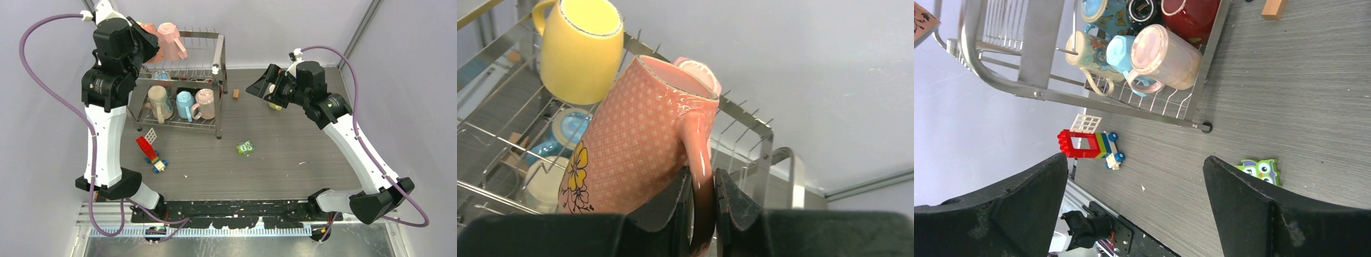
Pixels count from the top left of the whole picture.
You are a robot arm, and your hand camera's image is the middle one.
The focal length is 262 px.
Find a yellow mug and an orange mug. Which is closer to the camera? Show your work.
Yellow mug: at (580, 47), depth: about 24.9 cm
Orange mug: at (638, 140), depth: about 13.8 cm
Compare the depths: 13.8 < 24.9
Answer: orange mug
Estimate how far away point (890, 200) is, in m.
0.86
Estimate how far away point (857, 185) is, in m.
0.96
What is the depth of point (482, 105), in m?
0.54
